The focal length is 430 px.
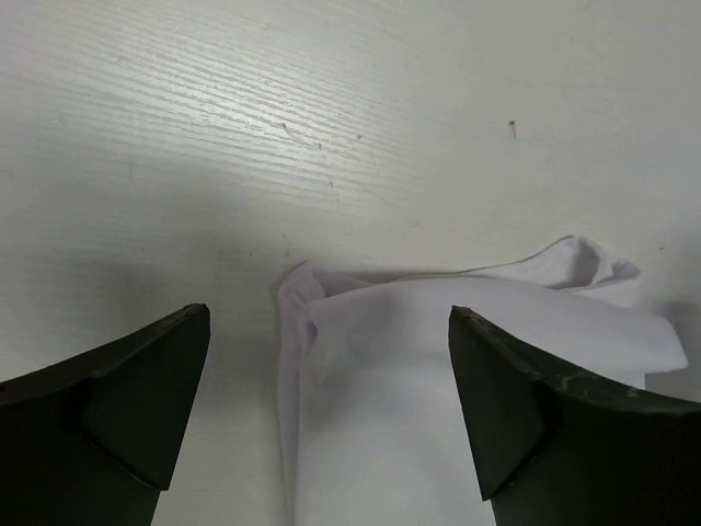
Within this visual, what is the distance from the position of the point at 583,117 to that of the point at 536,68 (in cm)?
4.3

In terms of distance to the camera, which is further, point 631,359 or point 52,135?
point 631,359

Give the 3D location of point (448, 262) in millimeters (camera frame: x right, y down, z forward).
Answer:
(60, -3, 242)

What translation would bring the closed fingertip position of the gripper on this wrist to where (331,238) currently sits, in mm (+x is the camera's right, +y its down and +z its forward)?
(0, -31, 69)

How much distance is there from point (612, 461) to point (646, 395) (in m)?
0.02

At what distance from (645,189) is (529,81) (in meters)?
0.11

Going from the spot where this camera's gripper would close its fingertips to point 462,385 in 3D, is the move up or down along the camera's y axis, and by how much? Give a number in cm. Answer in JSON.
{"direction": "down", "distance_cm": 1.9}

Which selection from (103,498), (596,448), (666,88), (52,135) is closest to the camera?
(596,448)

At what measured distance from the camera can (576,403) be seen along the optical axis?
2.66 inches

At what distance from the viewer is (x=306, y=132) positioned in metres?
0.20

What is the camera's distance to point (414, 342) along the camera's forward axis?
196mm

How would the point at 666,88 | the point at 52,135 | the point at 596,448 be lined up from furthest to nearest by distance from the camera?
the point at 666,88
the point at 52,135
the point at 596,448

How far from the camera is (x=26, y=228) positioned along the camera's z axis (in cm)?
17.8

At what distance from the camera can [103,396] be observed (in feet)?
0.28

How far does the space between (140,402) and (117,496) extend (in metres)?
0.02

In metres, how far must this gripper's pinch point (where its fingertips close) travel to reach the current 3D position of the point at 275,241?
0.07

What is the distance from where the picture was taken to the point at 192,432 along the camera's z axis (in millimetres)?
222

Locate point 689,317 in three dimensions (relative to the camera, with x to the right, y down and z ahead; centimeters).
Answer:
(25.7, 3.7, 31.5)

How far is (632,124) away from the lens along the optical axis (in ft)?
0.84

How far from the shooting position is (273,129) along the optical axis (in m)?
0.20

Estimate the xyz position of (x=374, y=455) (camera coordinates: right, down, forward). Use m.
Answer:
(0.016, 0.096, 0.218)

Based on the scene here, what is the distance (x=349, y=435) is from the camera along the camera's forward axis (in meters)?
0.21

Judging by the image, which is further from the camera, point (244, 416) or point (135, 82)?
point (244, 416)

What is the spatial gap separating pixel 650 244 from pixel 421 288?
192 mm

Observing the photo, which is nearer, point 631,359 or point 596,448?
point 596,448

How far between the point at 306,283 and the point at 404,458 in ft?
0.35

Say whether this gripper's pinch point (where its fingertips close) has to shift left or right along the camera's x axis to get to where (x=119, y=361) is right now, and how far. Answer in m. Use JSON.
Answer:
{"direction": "left", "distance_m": 0.043}
